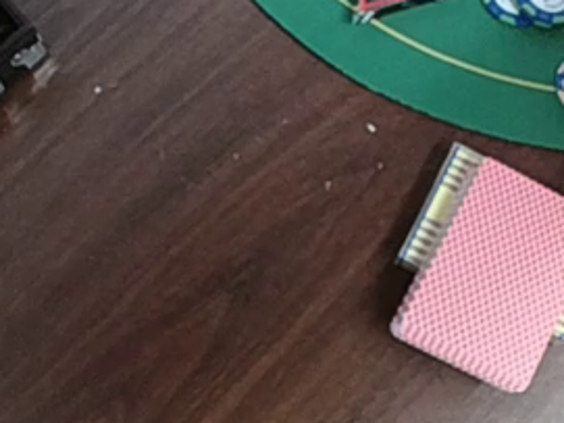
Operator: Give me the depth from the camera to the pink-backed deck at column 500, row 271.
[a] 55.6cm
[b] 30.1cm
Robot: b
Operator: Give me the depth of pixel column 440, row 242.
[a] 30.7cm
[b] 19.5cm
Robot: a
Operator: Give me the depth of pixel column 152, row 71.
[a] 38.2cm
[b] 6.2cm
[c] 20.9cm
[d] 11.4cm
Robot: a
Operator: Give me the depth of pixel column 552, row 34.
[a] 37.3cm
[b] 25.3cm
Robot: a
